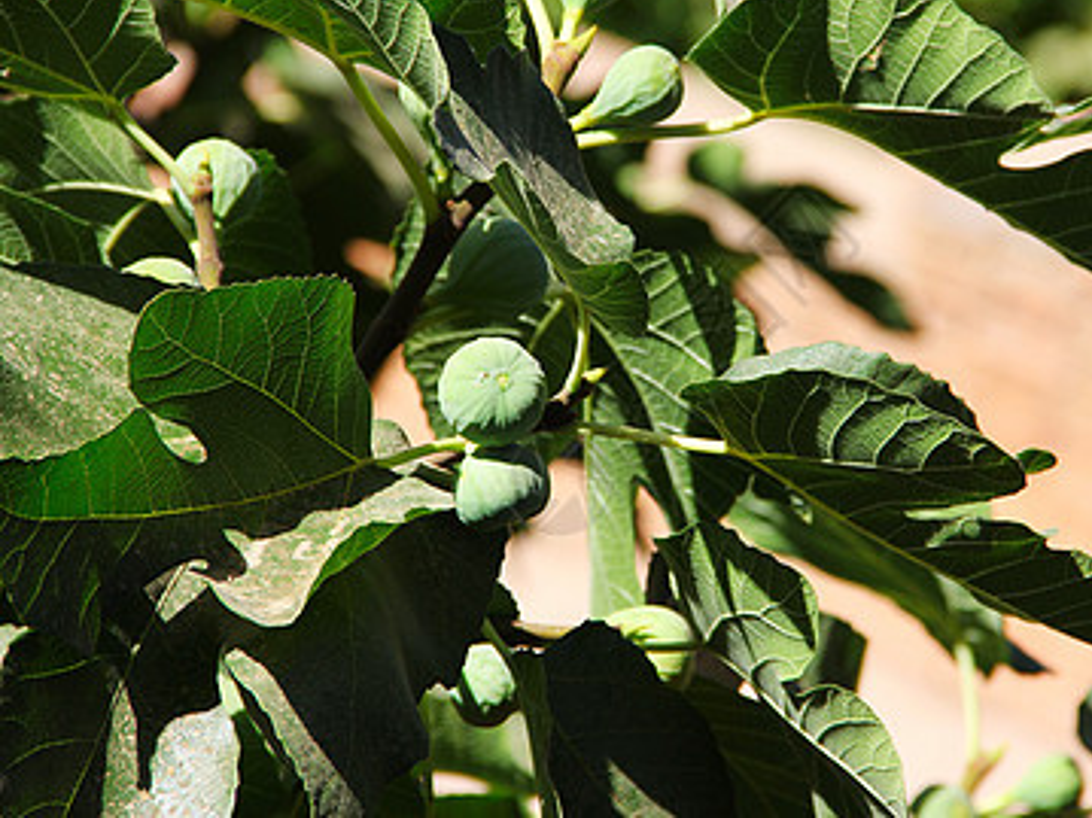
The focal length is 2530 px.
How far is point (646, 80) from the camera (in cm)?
70.2
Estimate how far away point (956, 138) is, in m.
0.704
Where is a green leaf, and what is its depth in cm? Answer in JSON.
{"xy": [971, 135], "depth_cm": 70.1}
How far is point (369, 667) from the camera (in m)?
0.644
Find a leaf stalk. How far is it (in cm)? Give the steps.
Position in the image: (667, 132)
Edges: (576, 141), (765, 117)
Span in pixels = √((765 - 576)² + (141 - 117)²) = 191 px
Real span ≈ 5.4 cm
Depth = focal length · real span / span in pixels = 2530 · 5.4 / 191 = 71.5 cm
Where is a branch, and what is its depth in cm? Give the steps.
Position in the image: (418, 278)
Edges: (363, 372), (479, 183)
Span in pixels = √((479 - 363)² + (372 - 183)²) = 222 px
Real span ≈ 6.3 cm
Depth = focal length · real span / span in pixels = 2530 · 6.3 / 222 = 71.8 cm
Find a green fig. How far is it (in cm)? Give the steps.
Position in the image: (634, 92)
Edges: (576, 129), (676, 65)
Span in pixels = √((676 - 576)² + (129 - 65)²) = 119 px
Real span ≈ 3.3 cm
Depth = focal length · real span / span in pixels = 2530 · 3.3 / 119 = 70.2 cm
